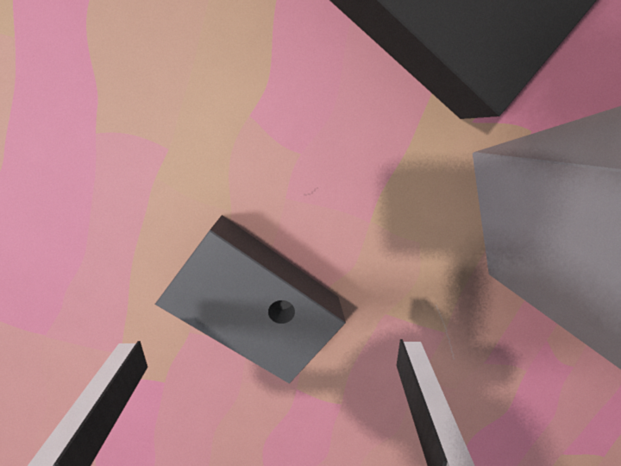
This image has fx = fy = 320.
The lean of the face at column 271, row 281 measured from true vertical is 90°.
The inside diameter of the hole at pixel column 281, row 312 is 11 mm.
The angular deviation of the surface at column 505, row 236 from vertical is 0°.
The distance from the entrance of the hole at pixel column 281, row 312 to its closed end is 11 mm.
